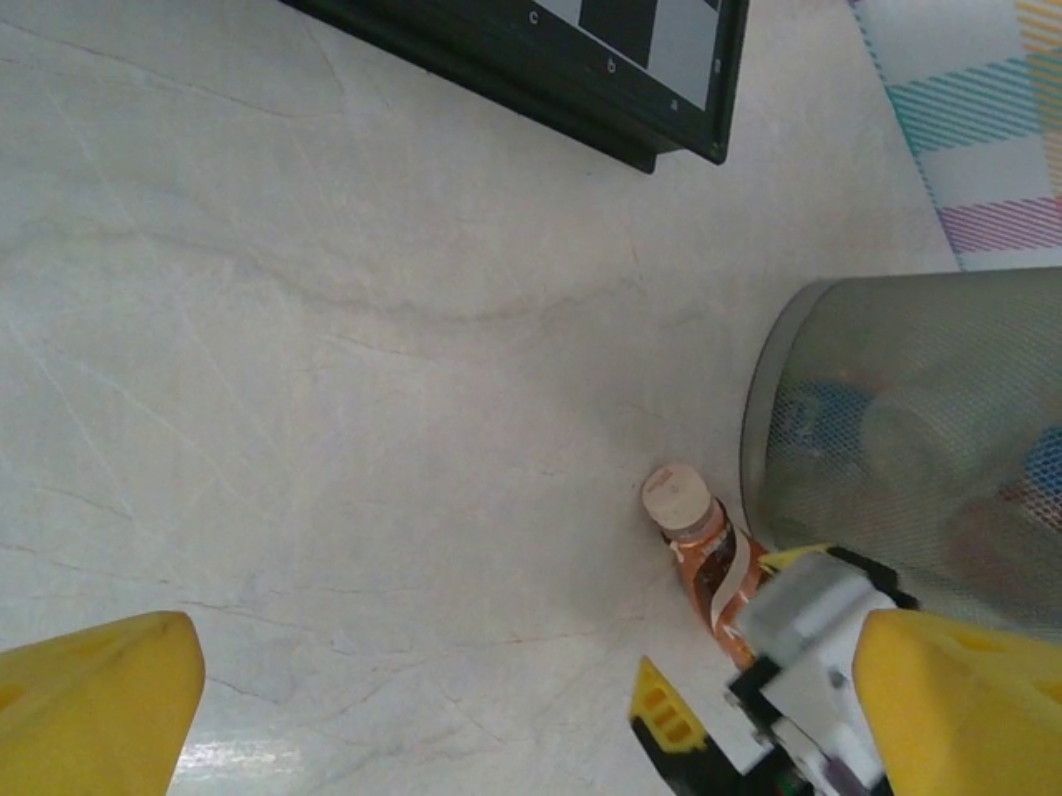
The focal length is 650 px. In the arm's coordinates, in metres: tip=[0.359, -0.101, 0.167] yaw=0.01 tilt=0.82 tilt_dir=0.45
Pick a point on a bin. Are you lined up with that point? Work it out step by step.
Bin: at (896, 417)
Where the gripper would land if lowered vertically: (190, 469)
Gap right in the picture ≈ 0.327 m
Gap up in the picture ≈ -0.012 m, ignoring height (the point only appears above the landing spot because of the viewpoint)
Picture right, in the arm's axes = (cos(yaw), sin(yaw)) = (cos(0.01), sin(0.01)) = (1.000, 0.010)
Picture up, in the arm's axes = (-sin(yaw), cos(yaw)) = (-0.010, 1.000)
Move = gap right * picture right + gap up * picture up = 0.327 * (1.000, 0.010) + (-0.012) * (-0.010, 1.000) = (0.327, -0.009) m
Goal = tip + move = (0.359, -0.101) + (0.327, -0.009) = (0.686, -0.110) m
Distance to move = sqrt(0.327^2 + (-0.009)^2) = 0.327 m
Lined up (within 0.02 m)? 0.327 >= 0.02, so no
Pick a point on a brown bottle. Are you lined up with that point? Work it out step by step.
Brown bottle: at (706, 549)
Where the gripper would land if lowered vertically: (190, 469)
Gap right in the picture ≈ 0.236 m
Gap up in the picture ≈ -0.078 m
Picture right, in the arm's axes = (cos(yaw), sin(yaw)) = (cos(0.01), sin(0.01)) = (1.000, 0.010)
Picture up, in the arm's axes = (-sin(yaw), cos(yaw)) = (-0.010, 1.000)
Move = gap right * picture right + gap up * picture up = 0.236 * (1.000, 0.010) + (-0.078) * (-0.010, 1.000) = (0.237, -0.076) m
Goal = tip + move = (0.359, -0.101) + (0.237, -0.076) = (0.596, -0.177) m
Distance to move = sqrt(0.237^2 + (-0.076)^2) = 0.249 m
Lined up (within 0.02 m)? 0.249 >= 0.02, so no
